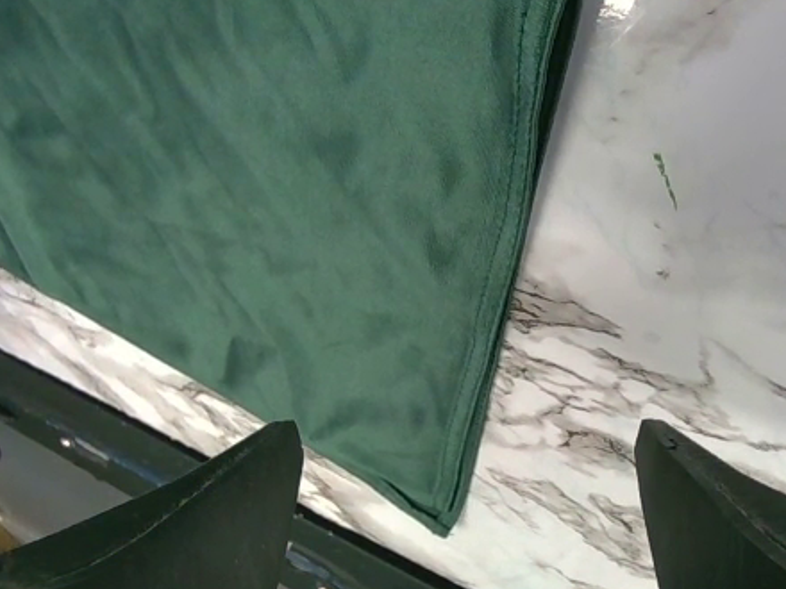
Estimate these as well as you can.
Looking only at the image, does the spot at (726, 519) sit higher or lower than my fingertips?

Lower.

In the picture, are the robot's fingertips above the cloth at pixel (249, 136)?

No.

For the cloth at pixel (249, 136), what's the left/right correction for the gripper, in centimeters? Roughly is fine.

6 cm left.

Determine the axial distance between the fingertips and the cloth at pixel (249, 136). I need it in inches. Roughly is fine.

4 in.

